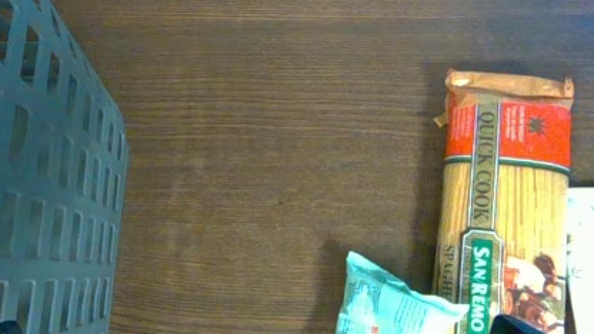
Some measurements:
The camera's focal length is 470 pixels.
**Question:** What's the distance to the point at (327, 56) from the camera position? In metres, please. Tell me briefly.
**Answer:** 0.400 m from the camera.

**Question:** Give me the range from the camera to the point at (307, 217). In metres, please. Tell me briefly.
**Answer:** About 0.368 m from the camera.

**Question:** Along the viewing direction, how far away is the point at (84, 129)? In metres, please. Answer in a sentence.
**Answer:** I'd say 0.278 m.

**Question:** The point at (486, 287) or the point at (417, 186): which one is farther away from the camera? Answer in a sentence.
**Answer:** The point at (417, 186) is more distant.

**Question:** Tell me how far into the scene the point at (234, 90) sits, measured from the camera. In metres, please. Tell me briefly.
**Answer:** About 0.393 m from the camera.

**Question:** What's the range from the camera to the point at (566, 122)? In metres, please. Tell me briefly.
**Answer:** Around 0.351 m.

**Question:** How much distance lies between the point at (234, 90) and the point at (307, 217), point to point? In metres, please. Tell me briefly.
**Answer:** roughly 0.124 m

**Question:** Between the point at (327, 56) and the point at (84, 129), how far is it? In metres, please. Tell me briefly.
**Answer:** Close to 0.210 m.

